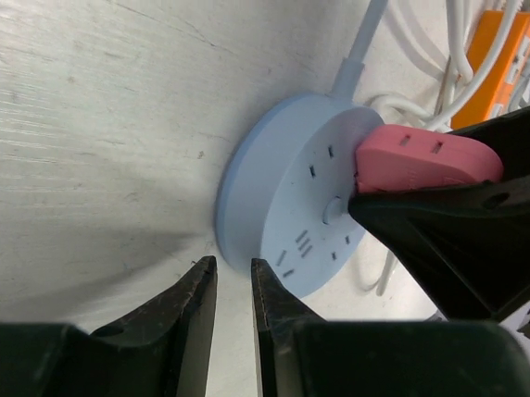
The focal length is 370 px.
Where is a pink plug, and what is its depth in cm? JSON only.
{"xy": [399, 157], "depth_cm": 14.8}
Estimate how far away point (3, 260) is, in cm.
10.8
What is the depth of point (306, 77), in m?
0.168
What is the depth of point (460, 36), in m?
0.236
